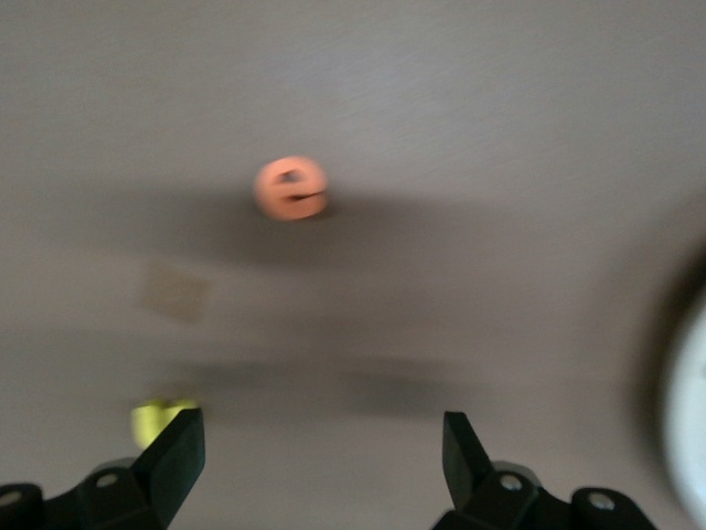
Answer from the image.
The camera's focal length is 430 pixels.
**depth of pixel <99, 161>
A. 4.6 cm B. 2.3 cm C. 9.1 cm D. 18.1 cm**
D. 18.1 cm

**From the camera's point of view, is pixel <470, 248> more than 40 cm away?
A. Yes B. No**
B. No

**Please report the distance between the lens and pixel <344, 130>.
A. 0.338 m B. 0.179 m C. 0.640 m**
B. 0.179 m

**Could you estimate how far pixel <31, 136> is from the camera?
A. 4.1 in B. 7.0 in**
B. 7.0 in

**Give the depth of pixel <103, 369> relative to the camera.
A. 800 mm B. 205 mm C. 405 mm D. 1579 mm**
B. 205 mm

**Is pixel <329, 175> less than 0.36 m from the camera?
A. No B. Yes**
B. Yes

